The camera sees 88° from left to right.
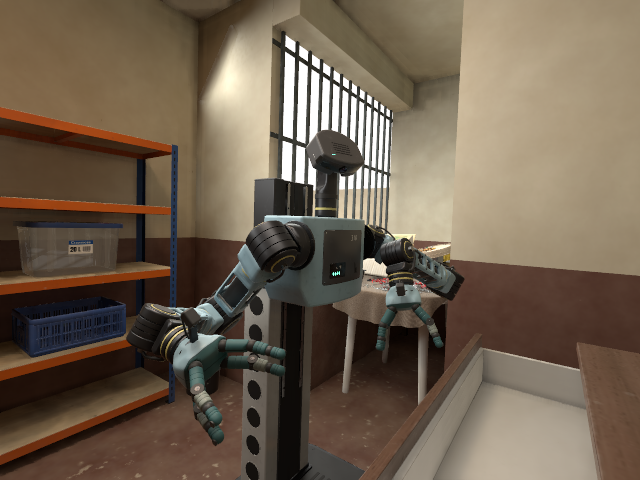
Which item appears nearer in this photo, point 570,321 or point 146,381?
point 570,321

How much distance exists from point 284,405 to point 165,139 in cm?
195.0

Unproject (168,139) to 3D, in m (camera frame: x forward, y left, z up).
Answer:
(2.263, 1.033, 0.685)

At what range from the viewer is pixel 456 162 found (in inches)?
54.64

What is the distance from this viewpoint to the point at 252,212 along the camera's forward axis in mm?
2111

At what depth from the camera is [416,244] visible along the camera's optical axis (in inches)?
130.33

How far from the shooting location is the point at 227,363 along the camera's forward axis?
0.537 metres

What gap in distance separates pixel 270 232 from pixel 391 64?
2.712 m

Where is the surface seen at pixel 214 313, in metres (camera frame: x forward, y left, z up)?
(0.802, 0.255, -0.178)

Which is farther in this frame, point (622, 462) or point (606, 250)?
point (606, 250)

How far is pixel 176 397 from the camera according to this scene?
2015 millimetres

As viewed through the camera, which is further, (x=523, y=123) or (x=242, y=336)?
(x=242, y=336)

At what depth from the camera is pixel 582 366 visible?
2.305ft

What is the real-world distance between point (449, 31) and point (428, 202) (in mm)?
1419

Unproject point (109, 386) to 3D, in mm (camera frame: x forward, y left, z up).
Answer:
(1923, 1219, -849)

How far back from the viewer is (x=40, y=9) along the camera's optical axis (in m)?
1.680

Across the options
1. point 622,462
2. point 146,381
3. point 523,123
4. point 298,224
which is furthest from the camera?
point 146,381

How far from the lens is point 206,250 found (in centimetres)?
239.6

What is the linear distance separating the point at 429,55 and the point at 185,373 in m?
3.044

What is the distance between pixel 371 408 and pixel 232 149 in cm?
184.7

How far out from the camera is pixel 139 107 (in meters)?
2.097

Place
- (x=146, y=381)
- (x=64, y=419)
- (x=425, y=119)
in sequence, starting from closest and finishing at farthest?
(x=64, y=419)
(x=146, y=381)
(x=425, y=119)

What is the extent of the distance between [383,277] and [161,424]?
1.576 metres
